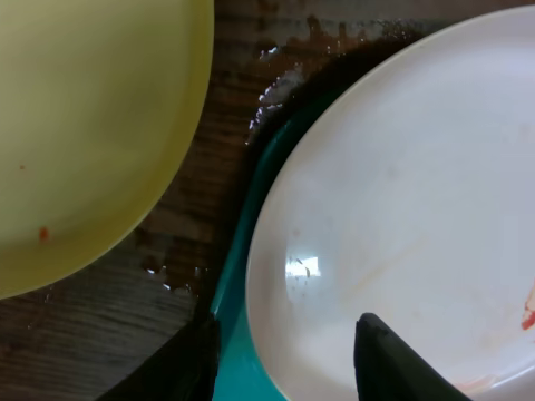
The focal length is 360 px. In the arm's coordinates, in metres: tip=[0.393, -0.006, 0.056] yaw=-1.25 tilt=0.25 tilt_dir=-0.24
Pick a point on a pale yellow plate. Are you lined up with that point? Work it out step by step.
Pale yellow plate: at (41, 133)
Where the gripper would land: (271, 266)
Gap right in the image: about -0.080 m
Gap up in the image: about 0.048 m
Image right, in the arm's axes = (cos(yaw), sin(yaw)) = (cos(-1.25), sin(-1.25)) = (0.315, -0.949)
Image up, in the arm's axes = (-sin(yaw), cos(yaw)) = (0.949, 0.315)
Move = gap right * image right + gap up * image up = -0.080 * (0.315, -0.949) + 0.048 * (0.949, 0.315) = (0.020, 0.091) m
Target = tip + move = (0.393, -0.006) + (0.020, 0.091) = (0.413, 0.085) m
Distance to move = sqrt(0.020^2 + 0.091^2) = 0.093 m
Lined up (within 0.02 m)? 0.093 >= 0.02, so no
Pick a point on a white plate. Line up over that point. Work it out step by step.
White plate: at (454, 201)
Where the gripper would land: (271, 266)
Gap right in the image: about 0.071 m
Gap up in the image: about 0.023 m
Image right, in the arm's axes = (cos(yaw), sin(yaw)) = (cos(-1.25), sin(-1.25)) = (0.315, -0.949)
Image up, in the arm's axes = (-sin(yaw), cos(yaw)) = (0.949, 0.315)
Move = gap right * image right + gap up * image up = 0.071 * (0.315, -0.949) + 0.023 * (0.949, 0.315) = (0.044, -0.060) m
Target = tip + move = (0.393, -0.006) + (0.044, -0.060) = (0.437, -0.066) m
Distance to move = sqrt(0.044^2 + (-0.060)^2) = 0.074 m
Lined up to begin with (within 0.02 m)? 0.074 >= 0.02, so no
